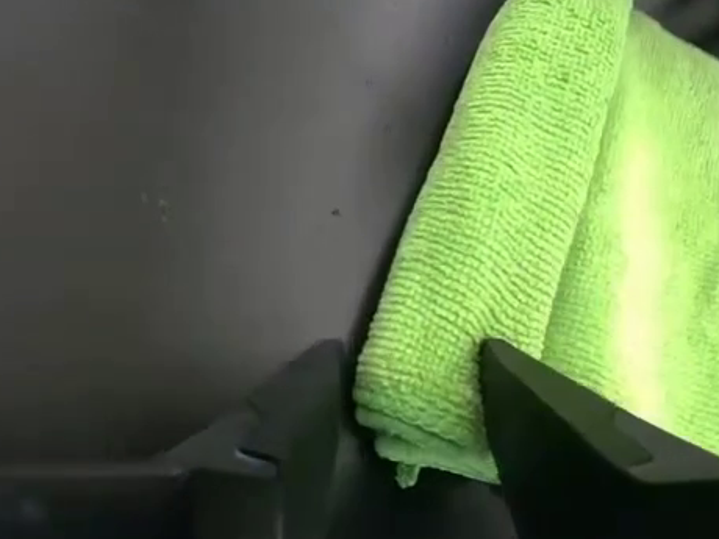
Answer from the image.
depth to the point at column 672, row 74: 16cm
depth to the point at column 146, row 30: 13cm
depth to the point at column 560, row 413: 7cm
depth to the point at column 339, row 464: 11cm
